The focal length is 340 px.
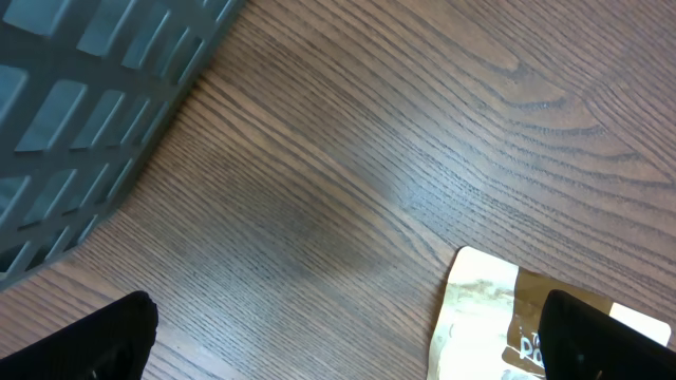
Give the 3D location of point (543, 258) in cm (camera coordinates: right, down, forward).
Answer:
(13.9, 4.5, 23.4)

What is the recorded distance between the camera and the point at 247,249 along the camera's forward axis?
0.233m

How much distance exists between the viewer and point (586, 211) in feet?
0.755

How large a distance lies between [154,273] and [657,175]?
0.347 meters

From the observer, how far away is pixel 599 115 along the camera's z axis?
0.732ft

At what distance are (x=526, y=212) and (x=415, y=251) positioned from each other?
0.079 metres

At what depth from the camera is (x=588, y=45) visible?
0.219 m

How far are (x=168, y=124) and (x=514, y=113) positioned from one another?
0.741 ft

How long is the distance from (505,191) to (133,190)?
248 millimetres

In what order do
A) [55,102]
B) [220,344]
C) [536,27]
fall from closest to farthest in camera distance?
[55,102], [536,27], [220,344]

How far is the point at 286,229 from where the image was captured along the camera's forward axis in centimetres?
23.1

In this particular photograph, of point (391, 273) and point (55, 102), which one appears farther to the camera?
point (391, 273)

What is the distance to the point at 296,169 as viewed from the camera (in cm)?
22.7

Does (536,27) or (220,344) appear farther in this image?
(220,344)

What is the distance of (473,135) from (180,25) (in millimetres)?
178

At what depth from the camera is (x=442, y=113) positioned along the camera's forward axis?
8.78 inches

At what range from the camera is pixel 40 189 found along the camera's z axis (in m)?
0.123

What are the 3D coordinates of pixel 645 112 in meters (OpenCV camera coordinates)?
(0.201, -0.052, 0.223)

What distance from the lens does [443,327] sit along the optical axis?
0.237 meters

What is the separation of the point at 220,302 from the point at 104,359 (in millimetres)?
176

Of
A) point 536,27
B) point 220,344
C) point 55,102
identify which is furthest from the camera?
point 220,344

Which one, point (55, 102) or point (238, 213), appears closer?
point (55, 102)

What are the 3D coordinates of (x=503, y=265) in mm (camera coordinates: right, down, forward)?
(111, 50, 234)
